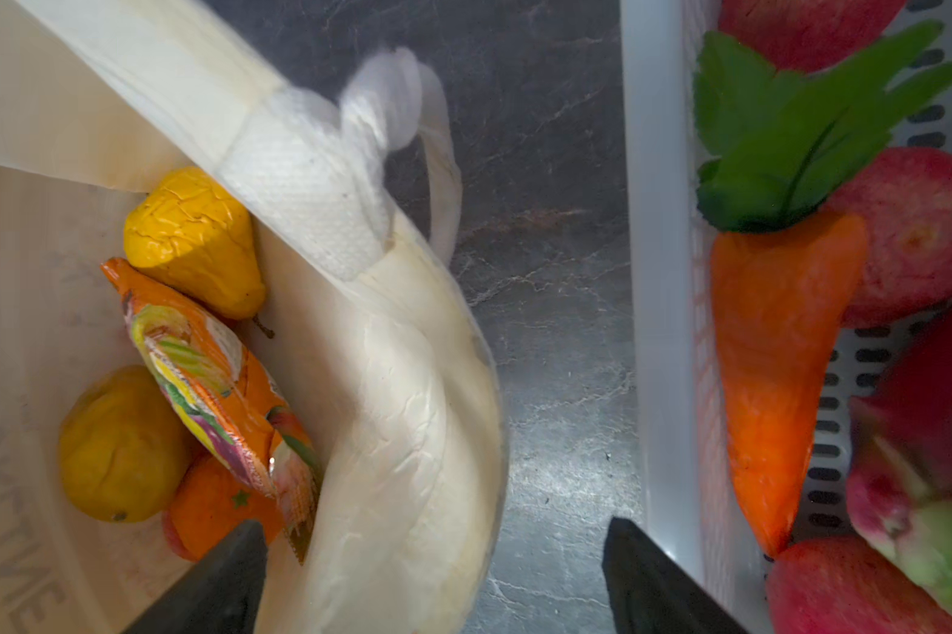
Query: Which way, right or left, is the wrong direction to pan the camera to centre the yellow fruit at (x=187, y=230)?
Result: Right
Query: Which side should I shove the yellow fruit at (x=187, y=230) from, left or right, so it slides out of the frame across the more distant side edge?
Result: Left
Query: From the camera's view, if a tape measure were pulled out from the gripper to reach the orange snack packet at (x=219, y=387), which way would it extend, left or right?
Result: Left
